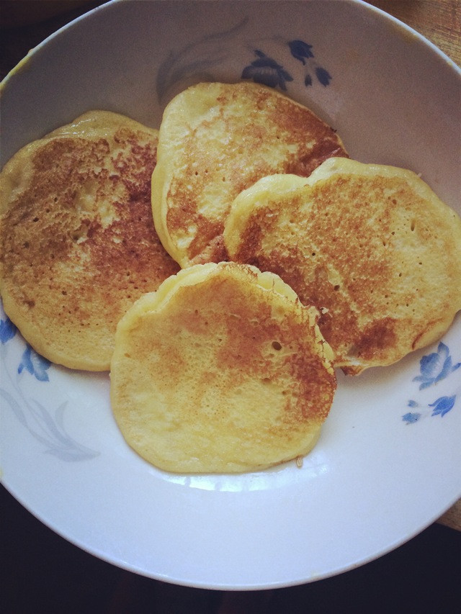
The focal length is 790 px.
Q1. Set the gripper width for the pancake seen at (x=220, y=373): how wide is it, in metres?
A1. approximately 0.09 metres

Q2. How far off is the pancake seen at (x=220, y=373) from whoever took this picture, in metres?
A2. approximately 0.32 metres

